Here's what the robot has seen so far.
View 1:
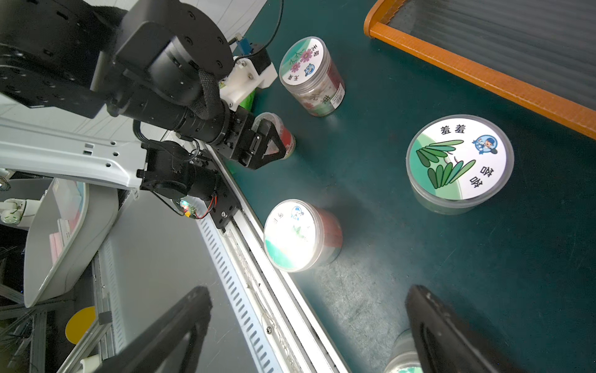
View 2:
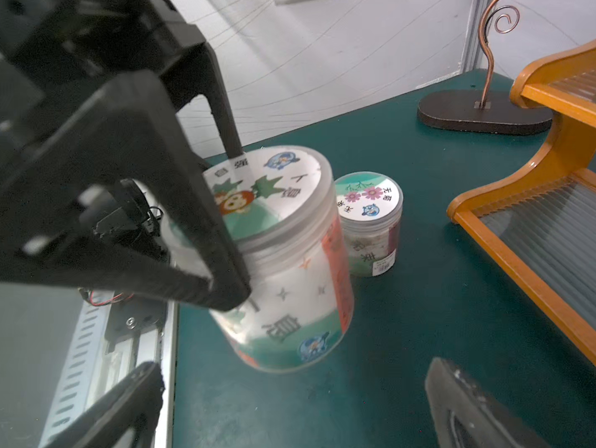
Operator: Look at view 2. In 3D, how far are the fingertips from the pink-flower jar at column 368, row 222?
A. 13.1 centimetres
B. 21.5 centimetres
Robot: B.
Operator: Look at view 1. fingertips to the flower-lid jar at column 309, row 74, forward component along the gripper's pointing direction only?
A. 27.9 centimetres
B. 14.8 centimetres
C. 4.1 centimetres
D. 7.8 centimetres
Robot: A.
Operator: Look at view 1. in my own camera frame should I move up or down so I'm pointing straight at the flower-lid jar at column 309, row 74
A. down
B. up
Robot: B.
